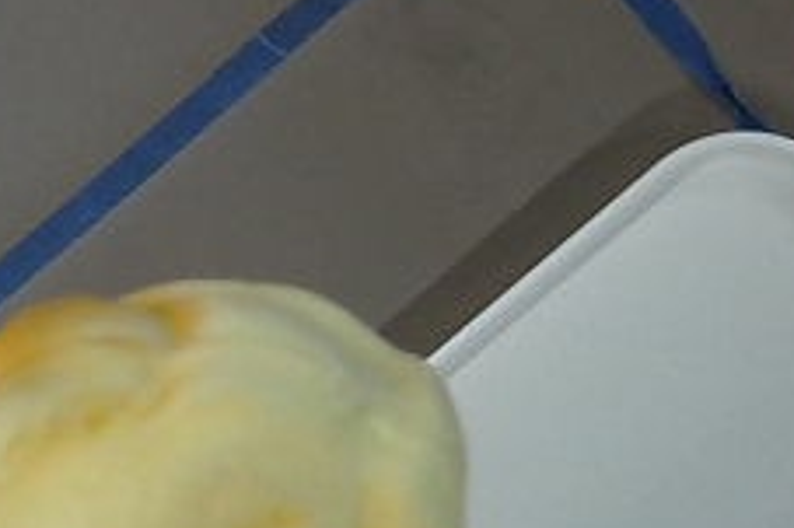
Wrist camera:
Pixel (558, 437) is zero centimetres above the table.
